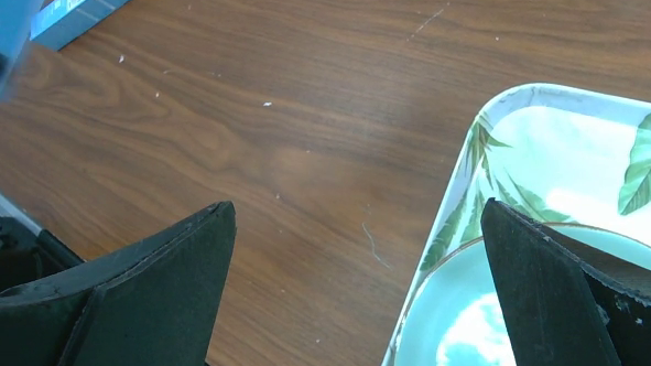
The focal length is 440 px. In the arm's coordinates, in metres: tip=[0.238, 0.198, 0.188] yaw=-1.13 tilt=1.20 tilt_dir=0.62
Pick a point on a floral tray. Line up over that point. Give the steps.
Floral tray: at (568, 155)
Where the gripper would land: (455, 244)
Error right in the picture: about 0.074 m
Error up in the picture: about 0.056 m
Picture right, in the arm's axes = (cos(yaw), sin(yaw)) = (cos(-1.13), sin(-1.13)) = (0.427, -0.904)
Picture up, in the arm's axes = (-sin(yaw), cos(yaw)) = (0.904, 0.427)
Move = error right * picture right + error up * picture up = 0.074 * (0.427, -0.904) + 0.056 * (0.904, 0.427) = (0.082, -0.043) m
Goal = tip + move = (0.238, 0.198) + (0.082, -0.043) = (0.320, 0.155) m
Distance to move = sqrt(0.082^2 + (-0.043)^2) = 0.093 m
Lined up before the move (within 0.02 m)? 0.093 >= 0.02, so no
